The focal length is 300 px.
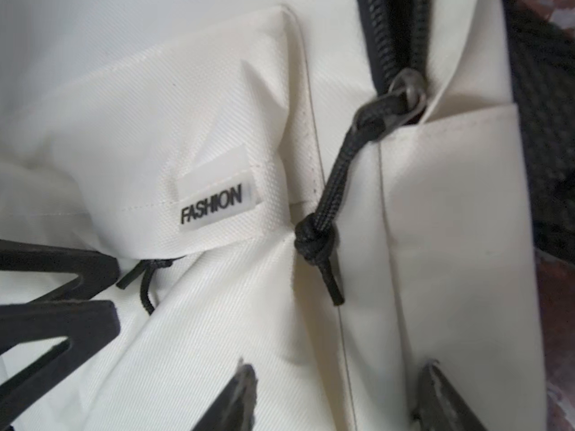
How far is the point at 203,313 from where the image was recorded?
0.434ft

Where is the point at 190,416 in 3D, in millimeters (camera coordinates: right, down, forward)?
(-41, 83, 146)

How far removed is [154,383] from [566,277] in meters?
0.178

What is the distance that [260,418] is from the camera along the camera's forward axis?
12.3cm

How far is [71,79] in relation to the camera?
0.154 metres

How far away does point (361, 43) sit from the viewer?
8.8 cm

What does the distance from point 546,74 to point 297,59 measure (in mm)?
95

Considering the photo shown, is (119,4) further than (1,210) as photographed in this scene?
No

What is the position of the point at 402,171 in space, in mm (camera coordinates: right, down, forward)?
(34, -12, 85)

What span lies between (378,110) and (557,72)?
0.082m

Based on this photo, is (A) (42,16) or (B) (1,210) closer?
(A) (42,16)

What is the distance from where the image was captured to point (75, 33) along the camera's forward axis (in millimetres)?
149

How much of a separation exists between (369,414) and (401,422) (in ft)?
0.038

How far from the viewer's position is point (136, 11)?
5.14 inches

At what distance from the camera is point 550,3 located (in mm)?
103

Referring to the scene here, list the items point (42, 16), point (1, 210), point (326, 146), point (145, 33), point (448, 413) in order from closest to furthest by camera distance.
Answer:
point (448, 413) < point (326, 146) < point (145, 33) < point (42, 16) < point (1, 210)

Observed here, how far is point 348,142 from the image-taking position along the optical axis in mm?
87

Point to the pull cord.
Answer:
(333, 184)
